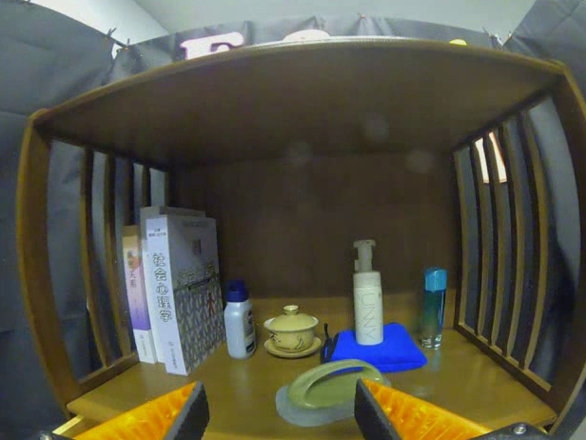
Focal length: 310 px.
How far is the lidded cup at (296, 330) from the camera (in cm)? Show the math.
Real size ≈ 7.7 cm
Edges: (265, 332), (318, 330)
Size in the image = sqrt((318 - 265)^2 + (332 - 330)^2) = 53 px
Distance from the camera = focal length * real size / size in the image = 310 * 7.7 / 53 = 45.0 cm
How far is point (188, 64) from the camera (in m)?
0.198
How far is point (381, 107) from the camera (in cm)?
29.5
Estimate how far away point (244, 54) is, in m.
0.190
